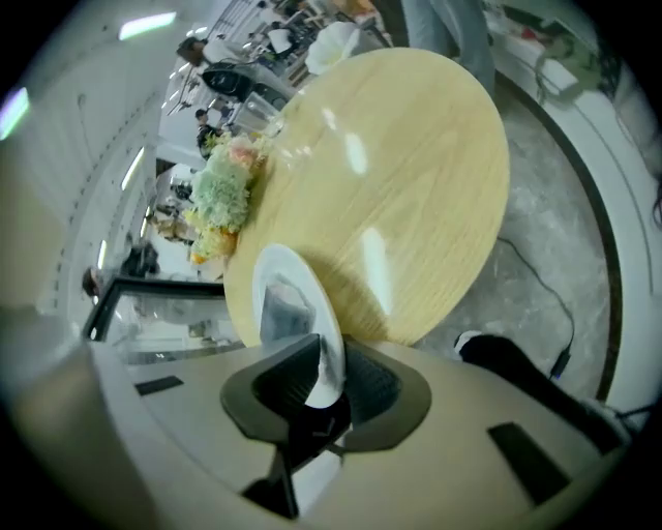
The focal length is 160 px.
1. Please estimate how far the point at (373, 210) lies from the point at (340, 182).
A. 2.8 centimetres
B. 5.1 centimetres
B
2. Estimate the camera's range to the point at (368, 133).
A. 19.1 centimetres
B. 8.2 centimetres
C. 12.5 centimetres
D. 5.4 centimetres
C
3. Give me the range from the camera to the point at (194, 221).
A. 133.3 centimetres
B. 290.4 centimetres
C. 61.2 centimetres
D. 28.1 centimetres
D
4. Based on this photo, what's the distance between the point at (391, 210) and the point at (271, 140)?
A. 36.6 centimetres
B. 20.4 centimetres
A
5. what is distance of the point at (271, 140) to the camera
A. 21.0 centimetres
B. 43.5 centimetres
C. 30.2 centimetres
C
